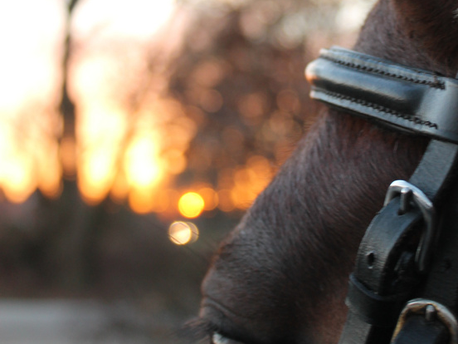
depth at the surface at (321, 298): 48 centimeters.
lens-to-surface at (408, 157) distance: 46 centimeters.
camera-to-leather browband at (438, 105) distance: 44 centimeters.
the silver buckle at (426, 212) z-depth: 43 centimeters.
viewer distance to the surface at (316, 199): 48 centimeters.
